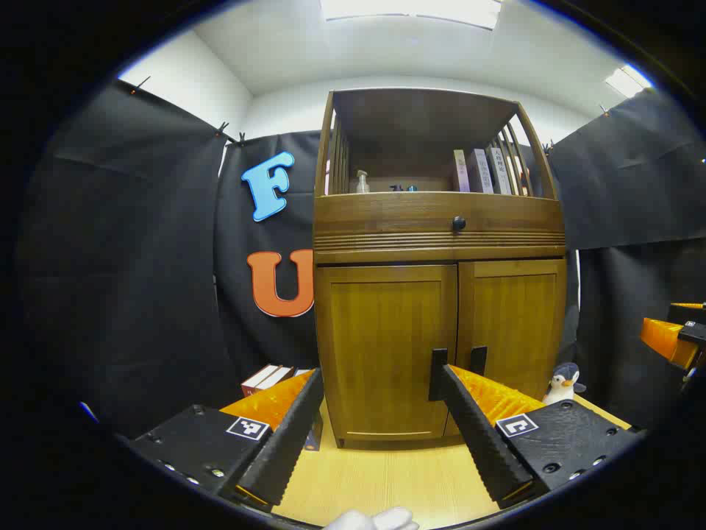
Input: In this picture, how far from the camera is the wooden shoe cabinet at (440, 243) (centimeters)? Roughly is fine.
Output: It's about 43 centimeters away.
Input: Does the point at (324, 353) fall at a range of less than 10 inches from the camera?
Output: No
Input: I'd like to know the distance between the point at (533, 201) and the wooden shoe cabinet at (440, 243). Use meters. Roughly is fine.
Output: ~0.27 meters
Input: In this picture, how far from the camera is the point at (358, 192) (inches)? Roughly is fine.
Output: I'd estimate 32 inches.
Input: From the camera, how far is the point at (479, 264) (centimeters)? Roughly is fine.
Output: Estimated at 42 centimeters.
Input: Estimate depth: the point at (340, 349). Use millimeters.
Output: Somewhere near 459 millimeters.
